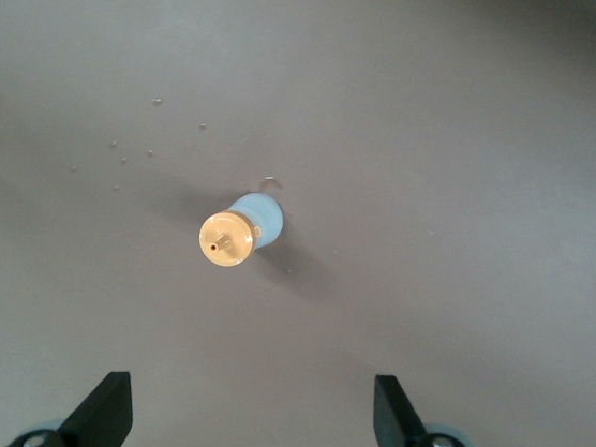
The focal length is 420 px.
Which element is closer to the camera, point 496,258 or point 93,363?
point 496,258

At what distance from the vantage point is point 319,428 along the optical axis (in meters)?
0.587

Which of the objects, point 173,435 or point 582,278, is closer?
point 582,278

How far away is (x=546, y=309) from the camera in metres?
0.534

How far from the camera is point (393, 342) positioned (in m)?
0.559

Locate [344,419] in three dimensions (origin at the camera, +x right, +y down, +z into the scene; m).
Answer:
(0.066, 0.278, 0.581)

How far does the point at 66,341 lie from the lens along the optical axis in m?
0.607

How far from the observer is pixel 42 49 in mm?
548

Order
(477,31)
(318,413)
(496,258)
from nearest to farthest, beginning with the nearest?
(477,31)
(496,258)
(318,413)

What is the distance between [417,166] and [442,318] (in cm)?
20.2

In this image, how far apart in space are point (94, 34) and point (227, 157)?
239mm

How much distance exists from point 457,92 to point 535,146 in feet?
0.375

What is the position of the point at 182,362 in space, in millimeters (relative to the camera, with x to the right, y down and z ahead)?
(-168, 203, 594)

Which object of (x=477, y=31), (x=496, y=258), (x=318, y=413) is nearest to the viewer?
(x=477, y=31)

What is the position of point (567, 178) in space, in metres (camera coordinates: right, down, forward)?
(0.325, -0.054, 0.510)

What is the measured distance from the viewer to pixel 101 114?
553mm

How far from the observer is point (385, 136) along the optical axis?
0.523 metres

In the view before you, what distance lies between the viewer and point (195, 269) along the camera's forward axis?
571 millimetres

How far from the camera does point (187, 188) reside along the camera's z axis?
0.556 metres

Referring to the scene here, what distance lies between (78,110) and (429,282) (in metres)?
0.523

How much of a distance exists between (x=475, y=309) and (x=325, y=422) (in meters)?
0.261

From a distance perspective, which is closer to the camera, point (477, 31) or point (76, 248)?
point (477, 31)

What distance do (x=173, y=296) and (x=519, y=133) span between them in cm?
49.7
